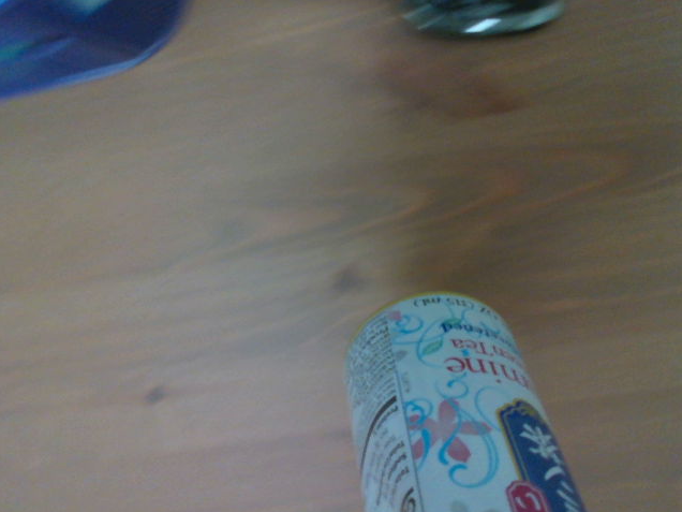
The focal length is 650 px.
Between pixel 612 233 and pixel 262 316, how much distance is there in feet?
0.592

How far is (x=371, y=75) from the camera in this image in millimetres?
320

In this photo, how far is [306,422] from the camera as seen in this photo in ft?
1.150

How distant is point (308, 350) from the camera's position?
1.131 ft

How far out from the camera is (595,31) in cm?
30.2

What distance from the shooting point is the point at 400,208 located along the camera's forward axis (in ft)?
1.076

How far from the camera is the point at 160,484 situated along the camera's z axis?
364 millimetres

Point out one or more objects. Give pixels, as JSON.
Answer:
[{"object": "can", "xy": [459, 419]}]

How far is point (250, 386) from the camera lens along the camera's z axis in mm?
351

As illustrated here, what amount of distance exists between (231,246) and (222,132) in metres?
0.059

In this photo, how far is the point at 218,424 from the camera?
356mm

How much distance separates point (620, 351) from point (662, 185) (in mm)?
83

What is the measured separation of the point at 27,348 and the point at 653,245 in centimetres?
32.9

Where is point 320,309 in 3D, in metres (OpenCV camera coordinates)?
(-0.011, 0.028, 0.341)

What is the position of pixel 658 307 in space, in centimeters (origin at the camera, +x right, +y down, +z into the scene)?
(15.4, 2.5, 31.9)
